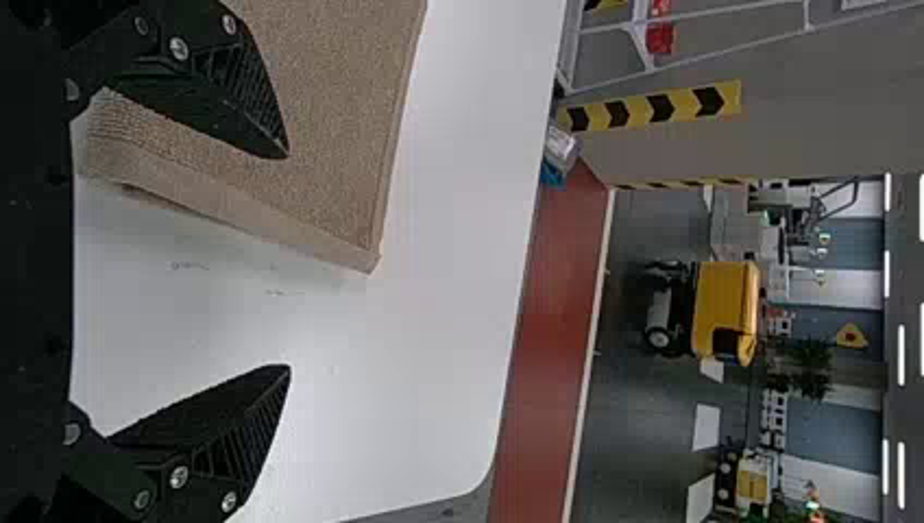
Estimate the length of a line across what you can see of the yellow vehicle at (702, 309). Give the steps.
Physical size ≈ 73.2 cm
Endpoints: (702, 262), (702, 358)
Apparent size = 358 - 262 = 96 px
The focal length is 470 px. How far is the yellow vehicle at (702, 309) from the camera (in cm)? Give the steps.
Distance = focal length × physical size / apparent size = 470 × 73.2 / 96 = 358.4 cm
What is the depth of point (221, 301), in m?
0.247
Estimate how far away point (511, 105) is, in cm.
46.6
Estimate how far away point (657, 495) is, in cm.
427.6
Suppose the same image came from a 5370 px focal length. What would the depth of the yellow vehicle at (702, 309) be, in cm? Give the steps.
Distance = focal length × physical size / apparent size = 5370 × 73.2 / 96 = 4094.6 cm
